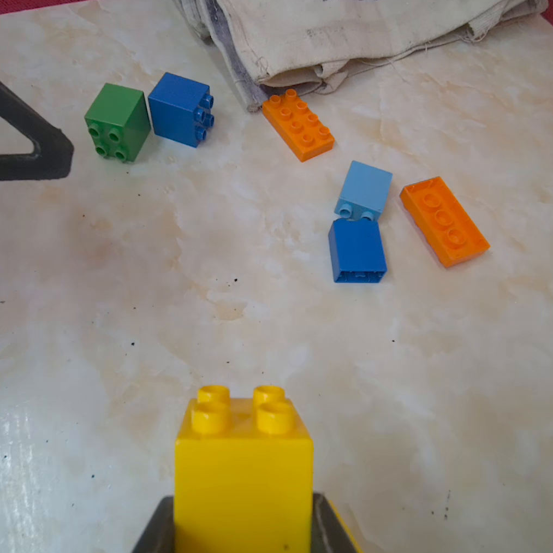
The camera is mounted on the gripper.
In the wrist camera image, does the yellow brick at (244,442) need to be moved right or left to be at the green brick at (117,117)?
left

Relative position in the image: is the dark blue brick at (178,99) right or left of the orange brick at (455,237)?
left

If the robot picked up the dark blue brick at (178,99) and carried it to the yellow brick at (244,442), would that object end up farther from the camera or closer to it than where it started?
closer

In comparison to the green brick at (117,117), how is the yellow brick at (244,442) placed relative to the camera: farther or closer?
closer

to bring the orange brick at (455,237) to the yellow brick at (244,442), closer to camera or farther from camera?
closer

